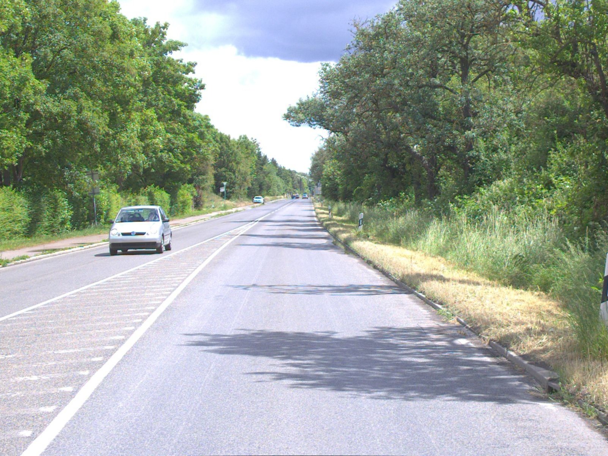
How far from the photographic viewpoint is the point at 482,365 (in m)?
12.6

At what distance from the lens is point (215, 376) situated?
11623mm

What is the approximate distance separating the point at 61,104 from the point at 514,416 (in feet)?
149

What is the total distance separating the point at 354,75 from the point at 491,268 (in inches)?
1195

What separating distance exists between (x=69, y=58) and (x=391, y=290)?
34.0 meters

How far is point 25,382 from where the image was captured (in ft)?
35.8

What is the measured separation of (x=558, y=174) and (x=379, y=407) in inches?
848

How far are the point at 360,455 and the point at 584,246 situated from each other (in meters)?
15.8

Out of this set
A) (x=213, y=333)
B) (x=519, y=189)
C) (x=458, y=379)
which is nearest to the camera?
(x=458, y=379)

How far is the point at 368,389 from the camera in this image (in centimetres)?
1085

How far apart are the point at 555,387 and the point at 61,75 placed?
4671 cm

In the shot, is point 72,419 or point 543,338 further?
point 543,338

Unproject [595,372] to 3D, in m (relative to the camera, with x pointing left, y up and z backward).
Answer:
(-2.38, -1.17, -10.64)

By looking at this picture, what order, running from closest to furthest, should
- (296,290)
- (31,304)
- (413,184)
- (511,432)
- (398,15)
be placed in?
1. (511,432)
2. (31,304)
3. (296,290)
4. (398,15)
5. (413,184)

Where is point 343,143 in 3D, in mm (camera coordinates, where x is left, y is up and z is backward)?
(-2286, 4788, -74714)

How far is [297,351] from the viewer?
13432 mm

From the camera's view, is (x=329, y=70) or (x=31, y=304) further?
(x=329, y=70)

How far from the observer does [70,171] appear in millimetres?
56113

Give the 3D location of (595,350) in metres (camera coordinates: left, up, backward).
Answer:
(-2.64, -1.10, -11.82)

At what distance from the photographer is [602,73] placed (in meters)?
22.4

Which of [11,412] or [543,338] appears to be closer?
[11,412]

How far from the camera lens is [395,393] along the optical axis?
34.9 ft

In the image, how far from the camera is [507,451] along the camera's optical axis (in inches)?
322
